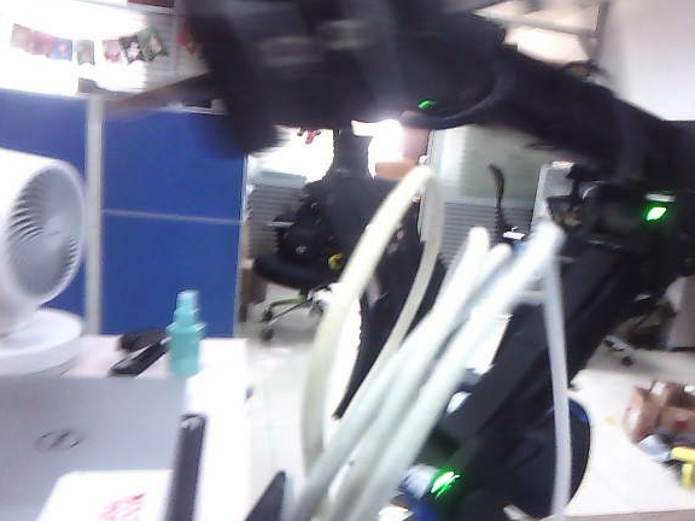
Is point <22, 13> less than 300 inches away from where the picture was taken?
yes

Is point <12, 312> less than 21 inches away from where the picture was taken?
no

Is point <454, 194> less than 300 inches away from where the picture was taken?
yes

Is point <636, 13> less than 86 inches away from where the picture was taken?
no

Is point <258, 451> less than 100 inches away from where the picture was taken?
yes

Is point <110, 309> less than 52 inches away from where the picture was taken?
no

